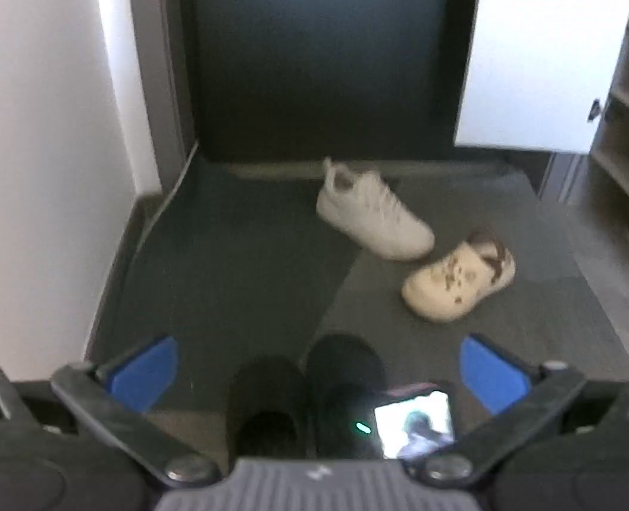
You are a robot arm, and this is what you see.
Measured from the camera, is the spot at (x=164, y=300) farther than the spot at (x=363, y=93)? (yes/no)
Answer:
No.
Does the spot at (x=287, y=85) sit beyond the 40cm mark from the camera? (yes/no)
Answer:
Yes.
Distance of the spot at (x=405, y=432) from the lens? [centimeters] Leave out the unit.
Answer:
32
Distance of the spot at (x=546, y=427) from the lens? [centimeters] Leave out the unit.
Answer:
7
When you look at this photo, can you tell me which of the two, the spot at (x=156, y=244) or the spot at (x=5, y=508), is positioned farther away from the camera that took it?
Answer:
spot at (x=156, y=244)
